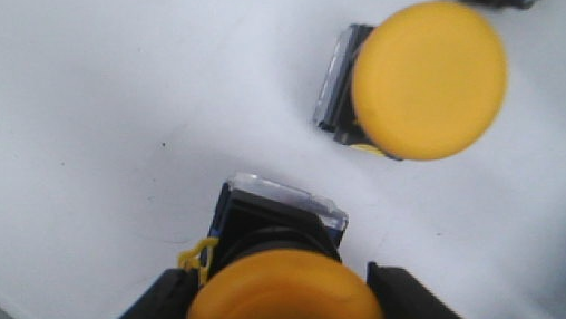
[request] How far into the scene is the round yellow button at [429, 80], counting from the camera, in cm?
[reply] 13.3 centimetres.
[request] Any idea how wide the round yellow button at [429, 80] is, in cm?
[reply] My estimate is 3.8 centimetres.
